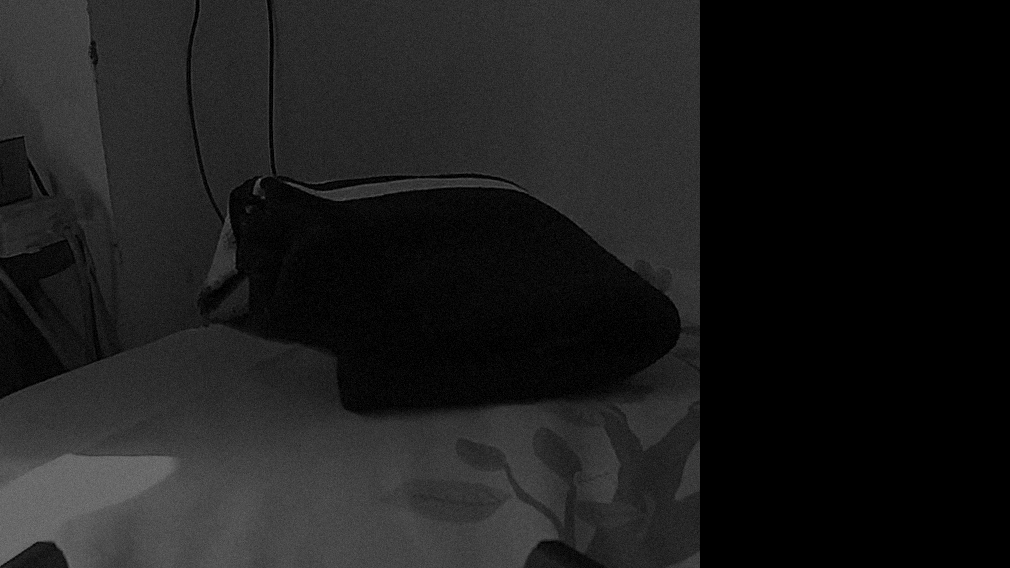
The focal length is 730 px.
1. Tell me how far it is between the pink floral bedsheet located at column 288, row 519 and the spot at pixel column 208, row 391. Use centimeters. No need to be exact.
It comes to 12 centimeters.
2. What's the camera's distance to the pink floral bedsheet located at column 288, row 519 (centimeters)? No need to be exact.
It's roughly 25 centimeters from the lens.
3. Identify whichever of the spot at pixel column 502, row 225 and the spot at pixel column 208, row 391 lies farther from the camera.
Looks like the spot at pixel column 502, row 225.
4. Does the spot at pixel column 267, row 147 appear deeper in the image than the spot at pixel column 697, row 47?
yep
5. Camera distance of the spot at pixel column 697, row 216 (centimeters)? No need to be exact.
Its depth is about 46 centimeters.
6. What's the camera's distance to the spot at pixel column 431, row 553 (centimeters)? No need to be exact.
Looks like 23 centimeters.
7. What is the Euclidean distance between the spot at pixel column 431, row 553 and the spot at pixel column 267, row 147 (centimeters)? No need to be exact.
48 centimeters or so.
